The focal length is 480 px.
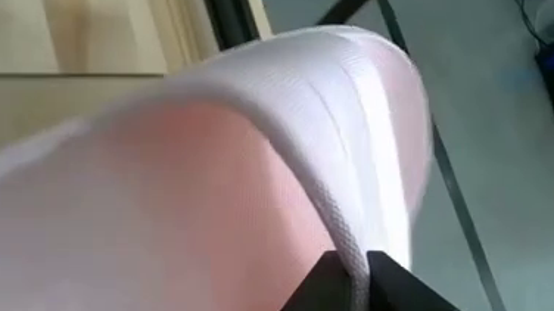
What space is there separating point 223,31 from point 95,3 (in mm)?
73

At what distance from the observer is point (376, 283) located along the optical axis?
0.282 feet

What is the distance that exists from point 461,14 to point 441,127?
0.710 metres

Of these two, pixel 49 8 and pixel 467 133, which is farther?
pixel 467 133

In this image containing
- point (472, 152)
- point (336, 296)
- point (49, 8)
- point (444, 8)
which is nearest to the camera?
point (336, 296)

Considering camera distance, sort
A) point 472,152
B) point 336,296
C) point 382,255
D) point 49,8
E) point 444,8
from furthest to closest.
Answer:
point 444,8 → point 472,152 → point 49,8 → point 382,255 → point 336,296

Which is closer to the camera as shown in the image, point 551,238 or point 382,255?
point 382,255

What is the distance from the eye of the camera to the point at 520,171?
6.608ft

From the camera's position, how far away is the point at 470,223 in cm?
173.0

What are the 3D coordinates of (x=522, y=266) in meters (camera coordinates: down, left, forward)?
(0.436, -0.970, 1.788)

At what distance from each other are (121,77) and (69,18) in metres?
0.039

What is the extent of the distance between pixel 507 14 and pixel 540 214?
111.1 cm

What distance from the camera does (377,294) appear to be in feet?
0.272

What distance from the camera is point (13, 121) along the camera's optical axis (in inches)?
7.36

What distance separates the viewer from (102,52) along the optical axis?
0.268 m

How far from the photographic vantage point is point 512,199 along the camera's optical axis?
6.263ft

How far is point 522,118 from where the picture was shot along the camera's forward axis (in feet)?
7.131

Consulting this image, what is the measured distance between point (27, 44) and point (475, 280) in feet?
5.562

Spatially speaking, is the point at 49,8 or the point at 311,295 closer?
the point at 311,295

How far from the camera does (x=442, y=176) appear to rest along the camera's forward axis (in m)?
1.748

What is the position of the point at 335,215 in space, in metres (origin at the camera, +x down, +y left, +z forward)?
(0.012, -0.011, 0.092)

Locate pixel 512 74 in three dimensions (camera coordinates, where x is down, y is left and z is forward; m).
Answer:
(-0.393, -1.143, 2.267)

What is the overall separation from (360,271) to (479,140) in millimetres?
2029
